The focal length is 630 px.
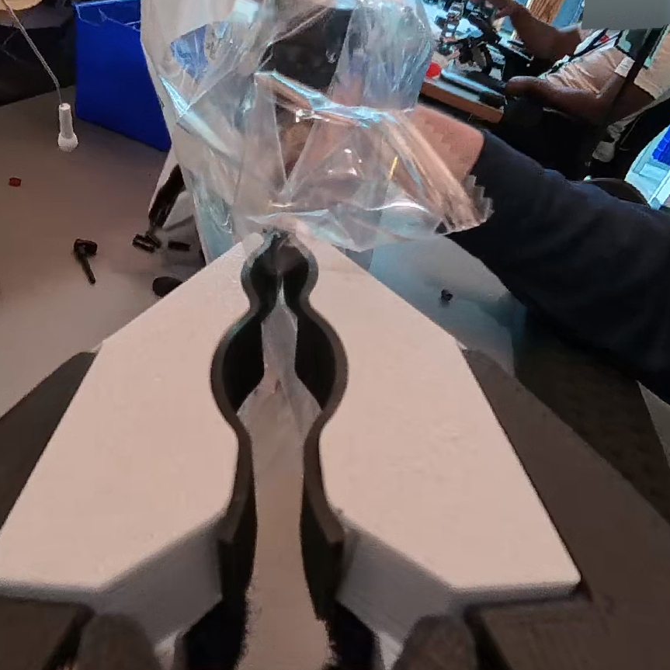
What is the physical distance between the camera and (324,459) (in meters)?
0.08

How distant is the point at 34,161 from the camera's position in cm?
48.1

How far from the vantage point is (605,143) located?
197.1cm

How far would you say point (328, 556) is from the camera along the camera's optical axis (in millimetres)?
72

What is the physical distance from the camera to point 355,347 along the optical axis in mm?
97

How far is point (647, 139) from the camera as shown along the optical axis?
206.3 cm

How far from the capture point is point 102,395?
0.09 meters

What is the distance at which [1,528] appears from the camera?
0.221 feet

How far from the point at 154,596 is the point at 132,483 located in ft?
0.04

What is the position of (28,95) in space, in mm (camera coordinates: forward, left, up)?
(581, 306, 238)

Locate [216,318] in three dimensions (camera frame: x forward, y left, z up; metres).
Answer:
(0.101, 0.020, 0.003)

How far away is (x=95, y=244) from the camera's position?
1.335ft

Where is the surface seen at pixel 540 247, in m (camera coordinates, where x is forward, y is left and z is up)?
(0.462, -0.145, 0.065)
